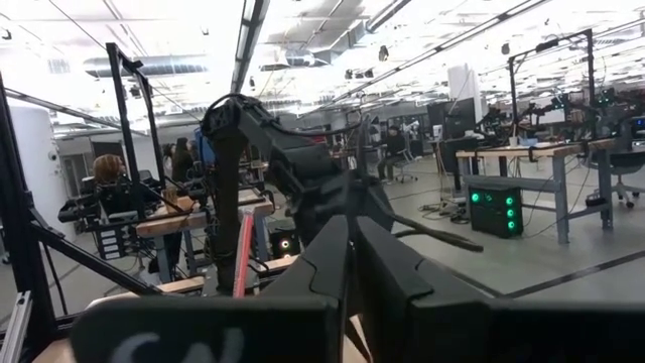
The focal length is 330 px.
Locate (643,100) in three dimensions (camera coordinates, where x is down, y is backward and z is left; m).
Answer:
(-0.725, -3.015, -2.999)

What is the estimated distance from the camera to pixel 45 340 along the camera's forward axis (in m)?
0.656

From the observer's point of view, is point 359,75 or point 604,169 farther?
point 359,75

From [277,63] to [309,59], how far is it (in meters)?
0.513

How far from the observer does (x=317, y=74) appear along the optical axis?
525.2 centimetres

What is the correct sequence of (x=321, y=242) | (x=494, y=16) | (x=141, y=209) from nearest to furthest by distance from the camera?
(x=321, y=242) → (x=141, y=209) → (x=494, y=16)

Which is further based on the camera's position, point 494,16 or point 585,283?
point 494,16

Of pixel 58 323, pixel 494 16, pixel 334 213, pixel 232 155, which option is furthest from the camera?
pixel 494 16

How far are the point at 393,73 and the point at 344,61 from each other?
80.8cm

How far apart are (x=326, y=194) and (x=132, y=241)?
201.6 centimetres

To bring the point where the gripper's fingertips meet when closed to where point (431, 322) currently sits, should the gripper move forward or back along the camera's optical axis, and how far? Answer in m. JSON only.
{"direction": "back", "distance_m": 0.058}

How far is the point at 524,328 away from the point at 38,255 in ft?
2.829

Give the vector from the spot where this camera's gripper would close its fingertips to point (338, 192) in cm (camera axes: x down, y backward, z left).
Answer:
(-0.4, -24.5, -0.8)

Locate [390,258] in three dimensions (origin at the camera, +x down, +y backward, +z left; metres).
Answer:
(0.018, -0.074, -0.016)

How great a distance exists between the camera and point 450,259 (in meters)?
2.708

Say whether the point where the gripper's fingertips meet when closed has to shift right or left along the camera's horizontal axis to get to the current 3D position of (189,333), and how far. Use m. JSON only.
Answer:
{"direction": "left", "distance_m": 0.025}

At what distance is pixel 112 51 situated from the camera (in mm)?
1797

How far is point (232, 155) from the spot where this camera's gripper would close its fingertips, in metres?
0.520

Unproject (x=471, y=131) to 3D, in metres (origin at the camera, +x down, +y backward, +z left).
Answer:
(-0.534, -3.699, -1.706)

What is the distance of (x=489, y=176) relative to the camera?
320.1 centimetres

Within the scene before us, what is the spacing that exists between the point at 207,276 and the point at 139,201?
1596 mm

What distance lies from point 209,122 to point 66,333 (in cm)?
55.6

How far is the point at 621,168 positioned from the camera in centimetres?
302.6

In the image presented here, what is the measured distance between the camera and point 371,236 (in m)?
0.088

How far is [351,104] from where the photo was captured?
537.2 centimetres

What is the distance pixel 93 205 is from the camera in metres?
2.009
